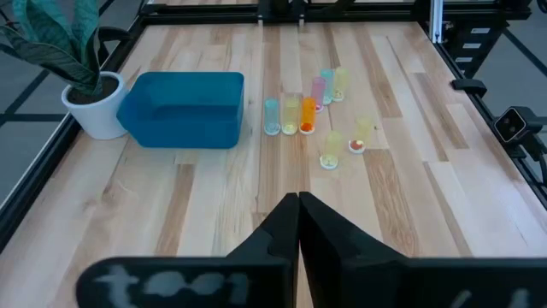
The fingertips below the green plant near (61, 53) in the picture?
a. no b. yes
b

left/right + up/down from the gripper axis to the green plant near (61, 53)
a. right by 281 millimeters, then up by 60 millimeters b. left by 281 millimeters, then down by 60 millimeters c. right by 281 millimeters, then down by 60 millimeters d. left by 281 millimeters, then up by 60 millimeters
d

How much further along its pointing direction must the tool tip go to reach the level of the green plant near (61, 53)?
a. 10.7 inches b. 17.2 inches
a

